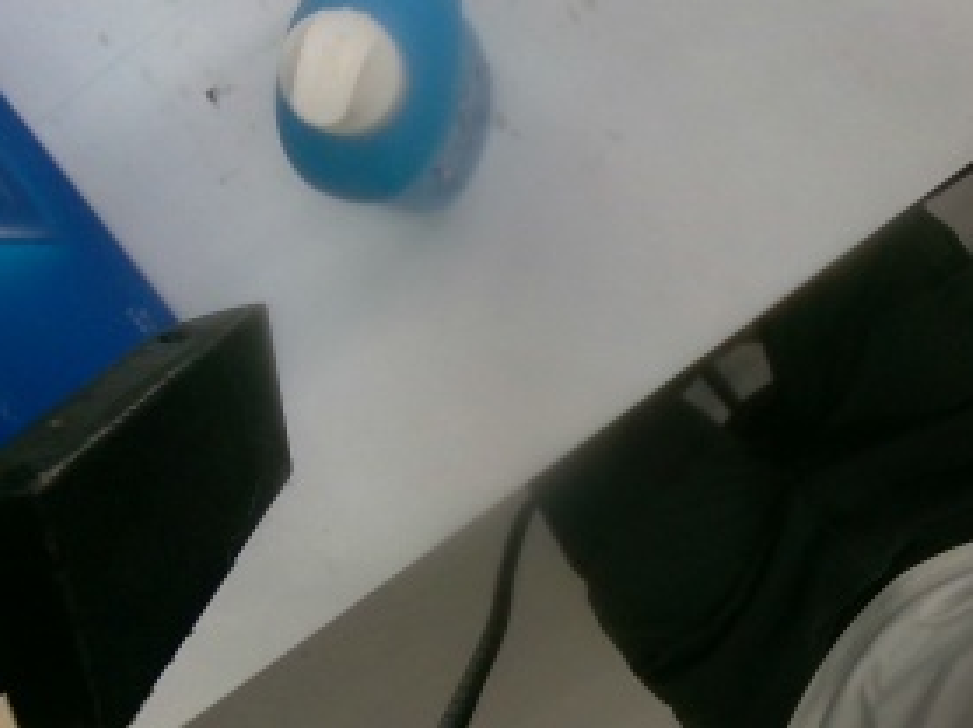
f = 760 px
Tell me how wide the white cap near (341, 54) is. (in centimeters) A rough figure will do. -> 3 centimeters
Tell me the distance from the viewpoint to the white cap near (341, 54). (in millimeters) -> 198 millimeters
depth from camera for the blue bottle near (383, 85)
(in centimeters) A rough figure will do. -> 20 centimeters
